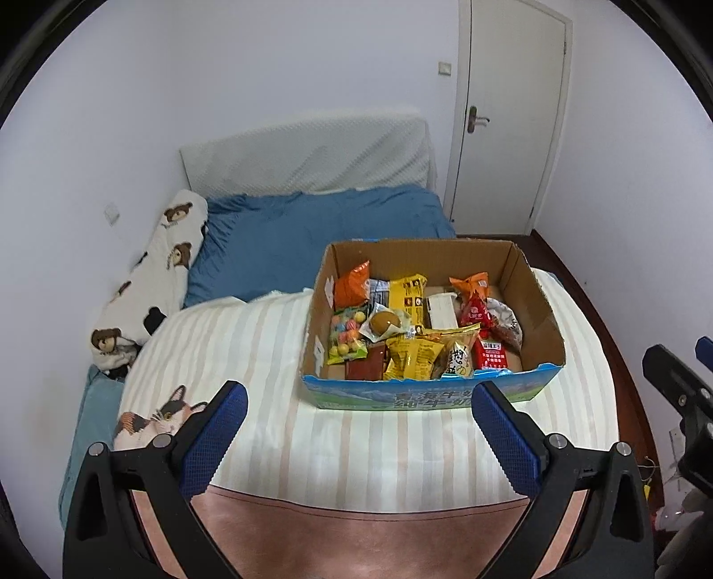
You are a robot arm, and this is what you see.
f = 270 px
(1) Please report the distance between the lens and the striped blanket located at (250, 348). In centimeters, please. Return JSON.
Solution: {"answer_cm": 42.9}
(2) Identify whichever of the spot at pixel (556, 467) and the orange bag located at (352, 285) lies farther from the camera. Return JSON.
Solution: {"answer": "orange bag located at (352, 285)"}
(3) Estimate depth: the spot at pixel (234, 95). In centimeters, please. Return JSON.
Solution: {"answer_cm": 110.1}
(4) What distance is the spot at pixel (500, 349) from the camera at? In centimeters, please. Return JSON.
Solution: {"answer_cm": 39.4}
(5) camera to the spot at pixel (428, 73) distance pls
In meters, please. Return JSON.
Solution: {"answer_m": 1.122}
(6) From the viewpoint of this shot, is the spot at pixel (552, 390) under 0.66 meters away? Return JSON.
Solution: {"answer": true}
